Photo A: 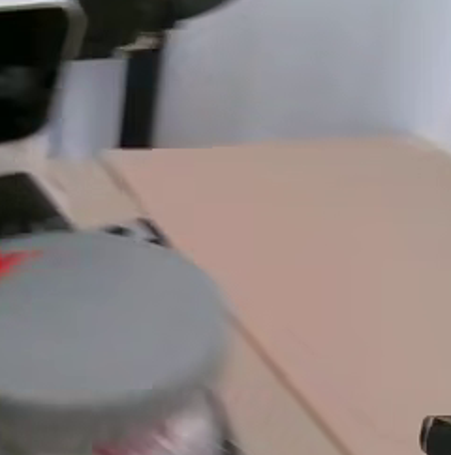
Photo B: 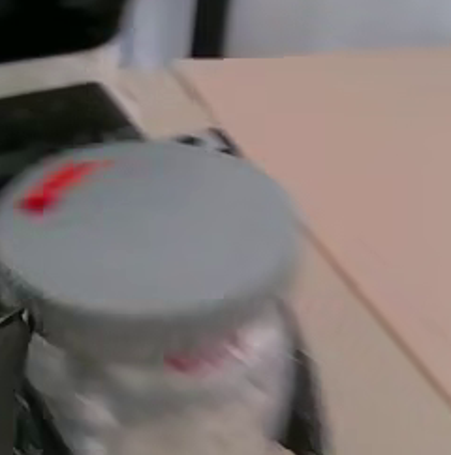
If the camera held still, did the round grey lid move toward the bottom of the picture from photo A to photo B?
no
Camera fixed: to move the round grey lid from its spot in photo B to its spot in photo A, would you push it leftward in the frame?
yes
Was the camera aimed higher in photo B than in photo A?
no
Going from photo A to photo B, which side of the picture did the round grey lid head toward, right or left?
right
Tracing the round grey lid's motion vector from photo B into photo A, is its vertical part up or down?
down
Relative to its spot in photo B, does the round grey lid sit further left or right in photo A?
left
